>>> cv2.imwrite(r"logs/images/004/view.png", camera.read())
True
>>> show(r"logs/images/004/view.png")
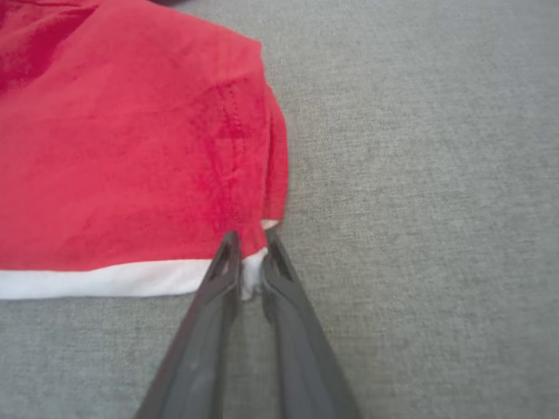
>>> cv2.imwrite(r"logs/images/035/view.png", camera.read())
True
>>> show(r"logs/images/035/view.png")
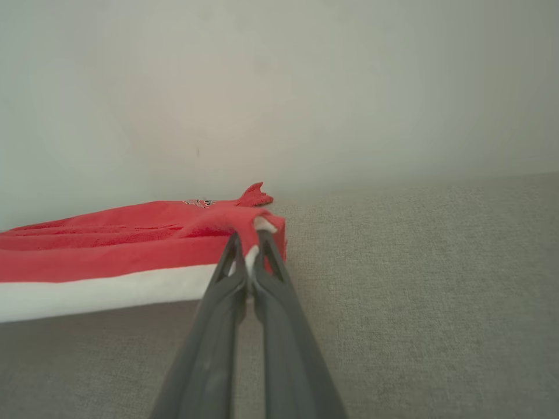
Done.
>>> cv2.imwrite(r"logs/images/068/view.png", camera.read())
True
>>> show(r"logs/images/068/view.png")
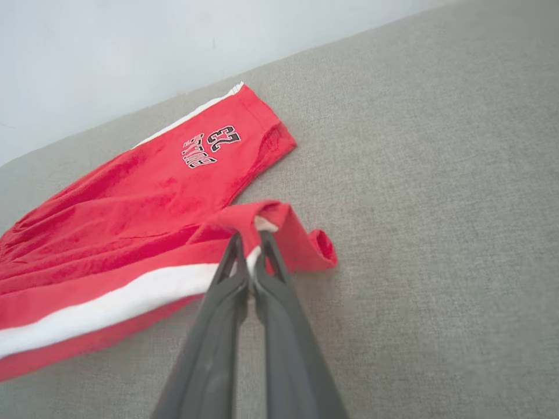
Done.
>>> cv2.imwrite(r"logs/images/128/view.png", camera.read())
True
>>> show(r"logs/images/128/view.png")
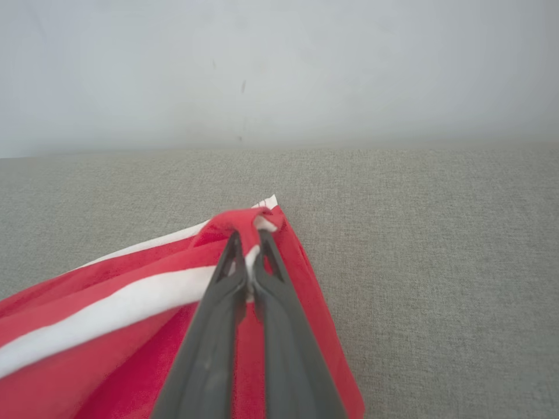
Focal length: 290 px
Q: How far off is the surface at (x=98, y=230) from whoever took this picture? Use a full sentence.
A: Along the camera's viewing axis, the surface at (x=98, y=230) is 27.0 centimetres out.
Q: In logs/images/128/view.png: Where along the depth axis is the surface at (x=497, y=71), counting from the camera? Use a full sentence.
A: The surface at (x=497, y=71) sits 34.2 centimetres from the camera.
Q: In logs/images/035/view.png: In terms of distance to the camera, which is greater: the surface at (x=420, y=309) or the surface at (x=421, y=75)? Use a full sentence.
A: Measured from the camera, the farther of the surface at (x=420, y=309) and the surface at (x=421, y=75) is the surface at (x=421, y=75).
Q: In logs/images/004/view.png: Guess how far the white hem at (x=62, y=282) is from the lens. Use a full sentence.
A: The camera is separated from the white hem at (x=62, y=282) by 9.8 centimetres.
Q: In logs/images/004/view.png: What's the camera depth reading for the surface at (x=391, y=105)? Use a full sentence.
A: Measured from the camera, the surface at (x=391, y=105) is 13.1 centimetres away.
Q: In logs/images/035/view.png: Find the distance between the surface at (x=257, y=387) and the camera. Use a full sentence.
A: The z-distance from the camera to the surface at (x=257, y=387) is 17.3 centimetres.
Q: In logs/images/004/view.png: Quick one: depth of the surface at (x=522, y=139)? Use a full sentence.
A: From where the picture was taken, the surface at (x=522, y=139) is about 11.6 centimetres away.
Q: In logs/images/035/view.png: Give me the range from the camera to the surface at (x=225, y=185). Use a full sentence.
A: Looking through the camera, the surface at (x=225, y=185) is about 44.9 centimetres away.
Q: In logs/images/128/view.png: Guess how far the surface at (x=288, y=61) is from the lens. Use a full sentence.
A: From where the picture was taken, the surface at (x=288, y=61) is about 37.4 centimetres away.
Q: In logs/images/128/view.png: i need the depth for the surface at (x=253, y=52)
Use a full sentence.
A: The surface at (x=253, y=52) sits 37.2 centimetres from the camera.
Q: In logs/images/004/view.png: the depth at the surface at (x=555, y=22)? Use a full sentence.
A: The z-distance from the camera to the surface at (x=555, y=22) is 16.6 centimetres.
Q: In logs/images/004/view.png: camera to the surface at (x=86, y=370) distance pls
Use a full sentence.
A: The camera's distance to the surface at (x=86, y=370) comes out to 8.1 centimetres.
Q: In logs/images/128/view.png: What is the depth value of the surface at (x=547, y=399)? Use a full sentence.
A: The camera is separated from the surface at (x=547, y=399) by 14.2 centimetres.
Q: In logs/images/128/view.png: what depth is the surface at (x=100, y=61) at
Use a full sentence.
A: The depth at the surface at (x=100, y=61) is 40.9 centimetres.
